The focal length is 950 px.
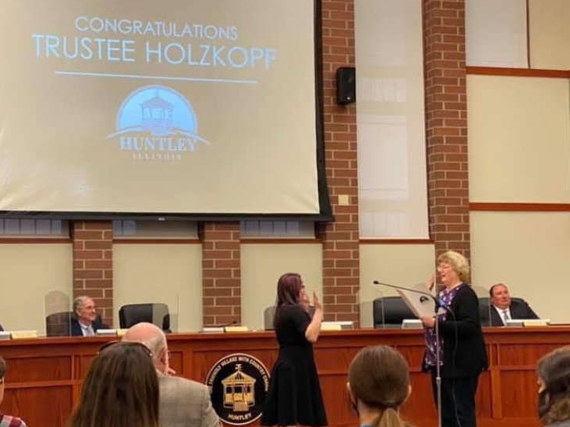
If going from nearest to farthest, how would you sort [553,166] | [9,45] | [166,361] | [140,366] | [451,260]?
[140,366]
[166,361]
[451,260]
[9,45]
[553,166]

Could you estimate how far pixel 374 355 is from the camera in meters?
2.64

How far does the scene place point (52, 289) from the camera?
8.93 meters

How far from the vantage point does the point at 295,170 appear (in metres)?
9.56

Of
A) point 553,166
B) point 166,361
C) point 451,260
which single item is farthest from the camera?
point 553,166

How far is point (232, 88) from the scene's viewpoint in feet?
30.8

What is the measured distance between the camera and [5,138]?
8655 millimetres

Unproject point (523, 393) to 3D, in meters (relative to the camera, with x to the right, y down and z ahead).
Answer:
(1.84, 1.39, 7.38)

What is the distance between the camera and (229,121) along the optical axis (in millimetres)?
9346

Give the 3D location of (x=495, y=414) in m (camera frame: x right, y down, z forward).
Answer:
(1.61, 1.54, 7.30)

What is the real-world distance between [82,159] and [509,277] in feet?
15.8

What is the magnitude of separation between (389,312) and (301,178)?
179cm

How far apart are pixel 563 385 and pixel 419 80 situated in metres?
8.01

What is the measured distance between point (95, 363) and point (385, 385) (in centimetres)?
78

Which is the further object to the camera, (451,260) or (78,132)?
(78,132)

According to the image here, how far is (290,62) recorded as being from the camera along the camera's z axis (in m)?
9.62

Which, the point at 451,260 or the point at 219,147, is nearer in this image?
the point at 451,260

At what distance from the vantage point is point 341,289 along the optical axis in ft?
32.1

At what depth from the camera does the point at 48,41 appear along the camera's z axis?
29.0 feet

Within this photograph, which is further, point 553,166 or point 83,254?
point 553,166

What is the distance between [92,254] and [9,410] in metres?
2.79

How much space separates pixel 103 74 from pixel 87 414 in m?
7.14

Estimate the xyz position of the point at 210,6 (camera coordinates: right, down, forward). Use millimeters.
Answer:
(-742, -2046, 9404)
